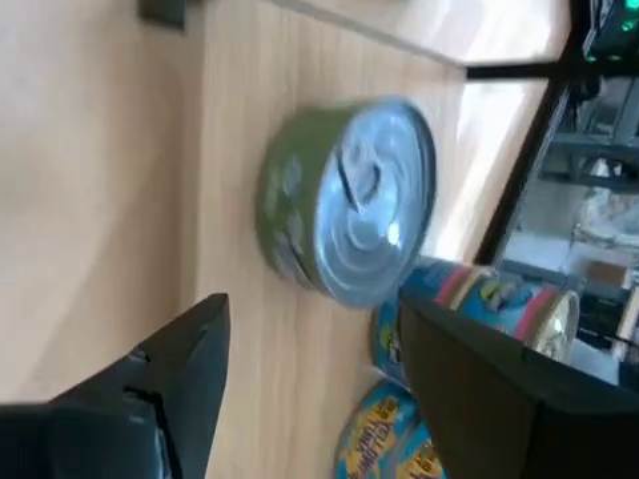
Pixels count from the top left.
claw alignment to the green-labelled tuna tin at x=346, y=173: 1.8cm right, 2.1cm up
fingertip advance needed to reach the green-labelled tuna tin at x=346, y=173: 6.4cm
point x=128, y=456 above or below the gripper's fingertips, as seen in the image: below
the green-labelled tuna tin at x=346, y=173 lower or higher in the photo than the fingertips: higher
